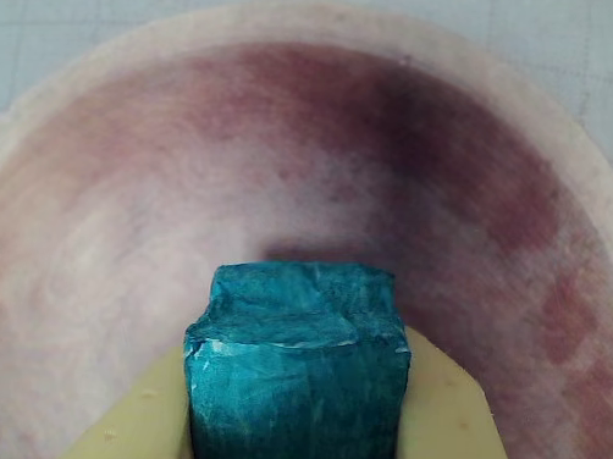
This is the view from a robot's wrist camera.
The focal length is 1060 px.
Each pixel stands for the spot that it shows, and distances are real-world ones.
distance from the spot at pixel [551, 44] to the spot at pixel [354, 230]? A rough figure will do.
roughly 4 cm
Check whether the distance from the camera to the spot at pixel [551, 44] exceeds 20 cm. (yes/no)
no
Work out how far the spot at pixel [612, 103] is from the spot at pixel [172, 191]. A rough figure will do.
roughly 6 cm
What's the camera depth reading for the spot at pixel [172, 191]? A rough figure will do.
roughly 15 cm
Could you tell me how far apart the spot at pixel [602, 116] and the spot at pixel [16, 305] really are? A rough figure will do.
roughly 9 cm
